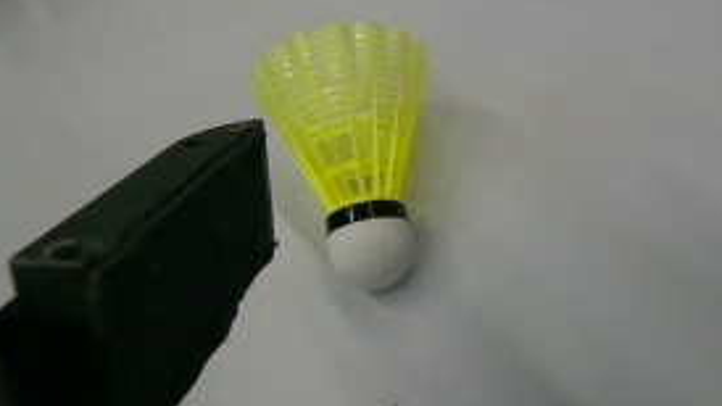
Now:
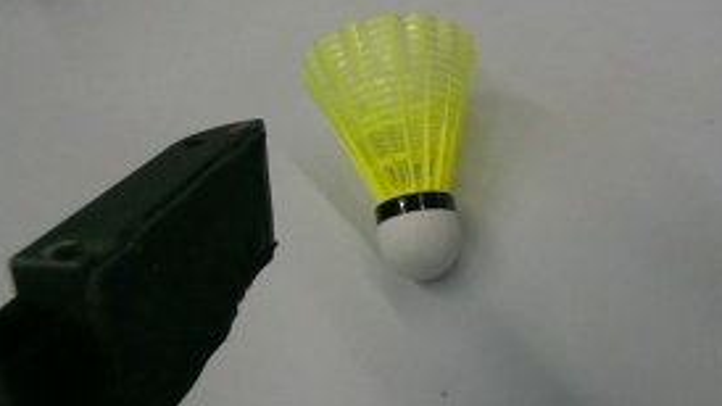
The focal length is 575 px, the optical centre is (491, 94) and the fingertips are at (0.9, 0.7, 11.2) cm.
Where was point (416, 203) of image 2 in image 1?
[365, 212]
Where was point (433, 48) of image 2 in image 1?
[381, 57]
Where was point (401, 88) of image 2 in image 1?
[349, 97]
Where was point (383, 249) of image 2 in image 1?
[333, 259]
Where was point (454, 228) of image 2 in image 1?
[406, 236]
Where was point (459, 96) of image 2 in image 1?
[410, 104]
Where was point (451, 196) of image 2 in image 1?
[403, 204]
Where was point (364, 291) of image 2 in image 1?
[315, 303]
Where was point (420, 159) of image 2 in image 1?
[369, 168]
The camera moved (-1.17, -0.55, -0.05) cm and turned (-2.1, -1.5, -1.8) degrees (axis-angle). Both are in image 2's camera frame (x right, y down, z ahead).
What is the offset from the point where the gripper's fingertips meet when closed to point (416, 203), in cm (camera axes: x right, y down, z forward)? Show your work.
Same point in image 1: (365, 212)
Lens distortion: small
With the camera's turn undone = (365, 212) rotated by (2.1, 1.5, 1.8) degrees = (378, 186)
Shift in x = 378 - 416 = -38 px
Pixels from centre = 378 - 491 = -113 px
Depth = (focal length × move right - pixels from centre × move ahead) / shift = (575 × (-1.17) - (-113) × (-0.05)) / (-38) = (-672.75 - 5.65) / (-38) = -678.4 / (-38) = 17.9 cm
Right of the camera = (x - centre x) × depth / focal length = (416 - 491) × 17.9 / 575 = -2.3 cm
Down from the camera = (y - centre y) × depth / focal length = (203 - 94) × 17.9 / 575 = 3.4 cm
Offset = (right, down, depth) - fingertips = (-2.3, 3.4, 17.9) - (0.9, 0.7, 11.2) = (-3.2, 2.7, 6.7) cm
Between the fingers? no
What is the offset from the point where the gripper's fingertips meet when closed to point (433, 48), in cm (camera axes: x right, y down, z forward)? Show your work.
Same point in image 1: (381, 57)
Lens distortion: small
With the camera's turn undone = (381, 57) rotated by (2.1, 1.5, 1.8) degrees = (398, 33)
Shift in x = 398 - 433 = -35 px
Pixels from centre = 398 - 491 = -93 px
Depth = (focal length × move right - pixels from centre × move ahead) / shift = (575 × (-1.17) - (-93) × (-0.05)) / (-35) = (-672.75 - 4.65) / (-35) = -677.4 / (-35) = 19.4 cm
Right of the camera = (x - centre x) × depth / focal length = (433 - 491) × 19.4 / 575 = -2.0 cm
Down from the camera = (y - centre y) × depth / focal length = (48 - 94) × 19.4 / 575 = -1.6 cm
Offset = (right, down, depth) - fingertips = (-2.0, -1.6, 19.4) - (0.9, 0.7, 11.2) = (-2.9, -2.3, 8.2) cm
Between the fingers? no
